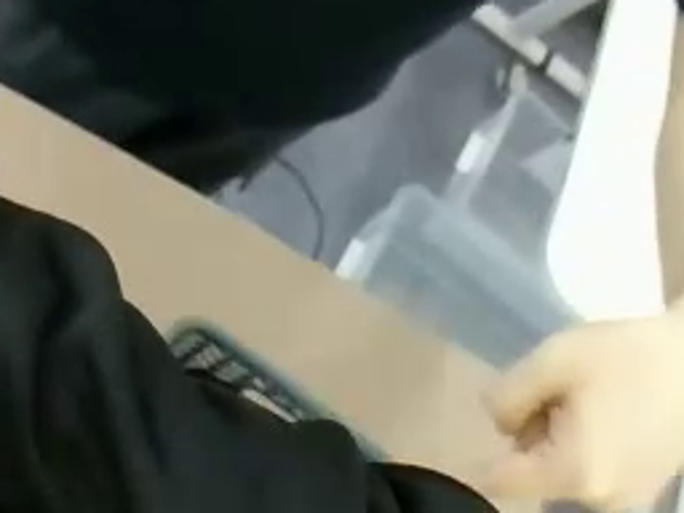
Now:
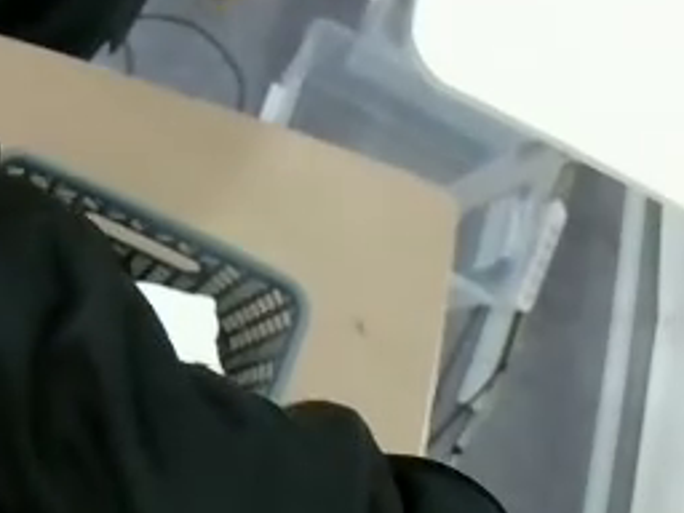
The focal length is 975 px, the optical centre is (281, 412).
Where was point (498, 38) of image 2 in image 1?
[621, 267]
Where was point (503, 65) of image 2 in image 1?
[621, 295]
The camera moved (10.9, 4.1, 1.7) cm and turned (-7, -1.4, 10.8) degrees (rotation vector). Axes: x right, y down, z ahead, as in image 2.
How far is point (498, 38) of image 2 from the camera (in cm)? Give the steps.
In image 1: (621, 267)
Lens distortion: too large to triangulate
Estimated depth ≈ 86.8 cm
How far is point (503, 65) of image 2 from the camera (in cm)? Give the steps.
In image 1: (621, 295)
Lens distortion: too large to triangulate
Estimated depth ≈ 86.5 cm
